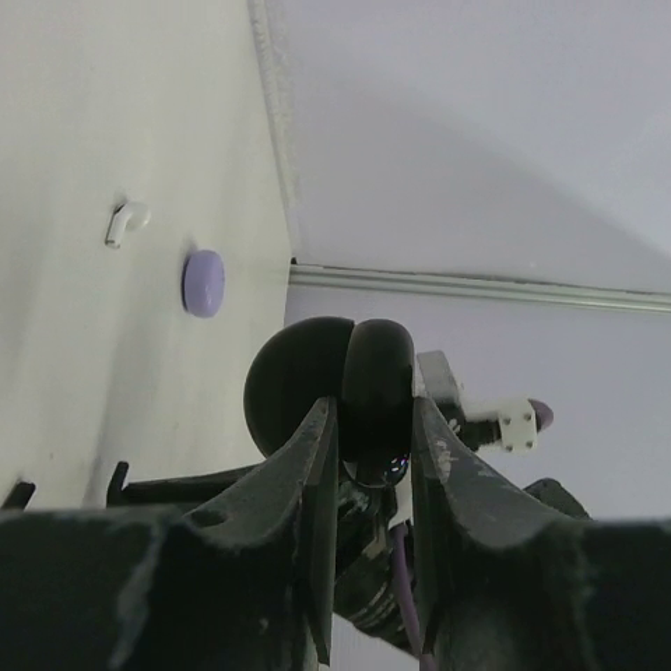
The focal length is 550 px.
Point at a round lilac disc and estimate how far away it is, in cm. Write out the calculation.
Position in the image: (204, 271)
Opposite edges: (204, 250), (204, 318)
Span in the image = 318 - 250 = 68 px
Real span: about 4.7 cm
Depth = focal length * real span / span in the image = 550 * 4.7 / 68 = 38.0 cm
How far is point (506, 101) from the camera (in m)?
0.615
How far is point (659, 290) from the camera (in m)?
1.036
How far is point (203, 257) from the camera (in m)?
0.384
